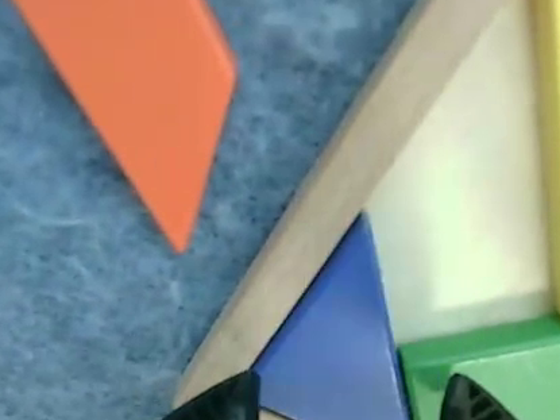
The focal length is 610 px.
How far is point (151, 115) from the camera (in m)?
0.097
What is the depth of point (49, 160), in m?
0.110
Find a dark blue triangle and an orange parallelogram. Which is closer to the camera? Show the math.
Dark blue triangle: at (340, 343), depth ≈ 12.0 cm
Orange parallelogram: at (124, 80), depth ≈ 9.4 cm
Comparison: 9.4 < 12.0
Closer: orange parallelogram
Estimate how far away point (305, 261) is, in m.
0.111
